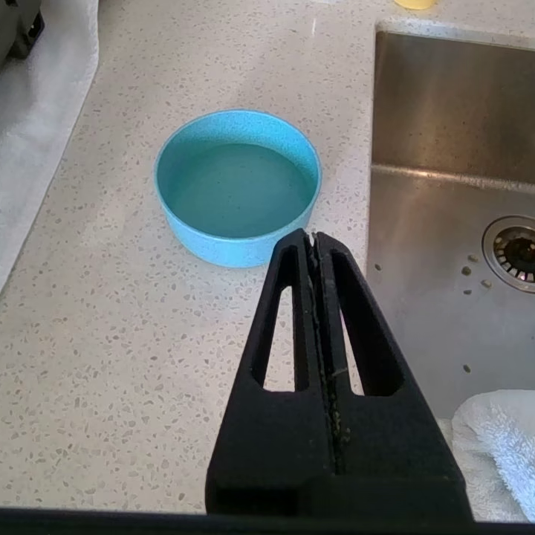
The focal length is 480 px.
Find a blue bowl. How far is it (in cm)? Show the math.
Location: (238, 162)
Edge pixels: (178, 238), (294, 127)
Apparent size = √((294 - 178)² + (238 - 127)²) = 161 px
Actual size ≈ 12.0 cm
Depth = focal length · actual size / apparent size = 480 · 12.0 / 161 = 35.8 cm
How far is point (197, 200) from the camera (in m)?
0.360
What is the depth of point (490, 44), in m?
0.460
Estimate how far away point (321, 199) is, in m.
0.382
